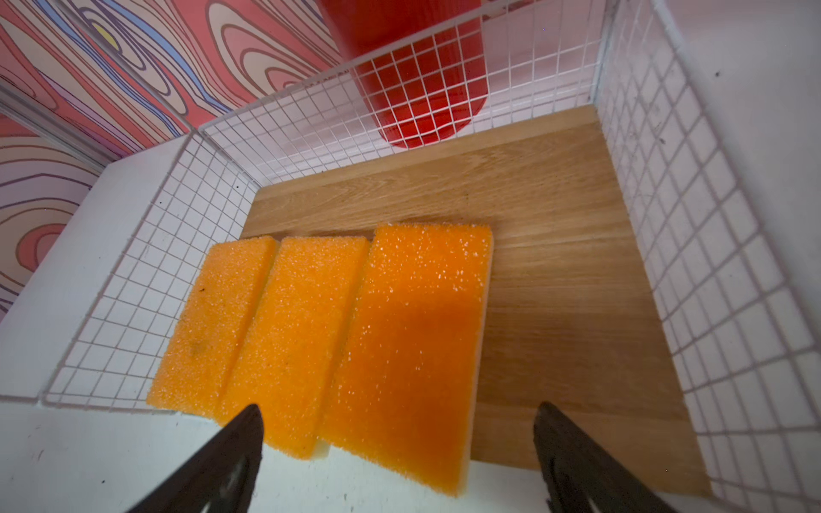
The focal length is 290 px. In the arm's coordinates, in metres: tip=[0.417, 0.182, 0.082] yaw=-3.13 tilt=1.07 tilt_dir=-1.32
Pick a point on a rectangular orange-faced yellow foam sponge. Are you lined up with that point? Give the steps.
Rectangular orange-faced yellow foam sponge: pixel (397, 417)
Spot straight below the gripper: (423, 424)
Gap right in the image ~ -0.012 m
Gap up in the image ~ 0.003 m
Image right, in the arm's axes = (cos(yaw), sin(yaw)) = (cos(-3.13), sin(-3.13)) = (-1.000, -0.012)
Image up, in the arm's axes = (-sin(yaw), cos(yaw)) = (0.012, -1.000)
Move = gap right * image right + gap up * image up = -0.012 * (-1.000, -0.012) + 0.003 * (0.012, -1.000) = (0.012, -0.003) m
Target = tip + move = (0.417, 0.182) + (0.012, -0.003) = (0.429, 0.179) m
Distance to move = sqrt(0.012**2 + (-0.003)**2) = 0.012 m
Lined up (within 0.02 m)? 0.012 < 0.02, so yes
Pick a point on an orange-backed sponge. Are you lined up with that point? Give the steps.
Orange-backed sponge: pixel (289, 355)
Spot straight below the gripper: (423, 424)
Gap right in the image ~ -0.078 m
Gap up in the image ~ 0.035 m
Image right, in the arm's axes = (cos(yaw), sin(yaw)) = (cos(-3.13), sin(-3.13)) = (-1.000, -0.012)
Image up, in the arm's axes = (-sin(yaw), cos(yaw)) = (0.012, -1.000)
Move = gap right * image right + gap up * image up = -0.078 * (-1.000, -0.012) + 0.035 * (0.012, -1.000) = (0.078, -0.034) m
Target = tip + move = (0.417, 0.182) + (0.078, -0.034) = (0.495, 0.148) m
Distance to move = sqrt(0.078**2 + (-0.034)**2) = 0.085 m
Lined up (within 0.02 m)? 0.085 >= 0.02, so no
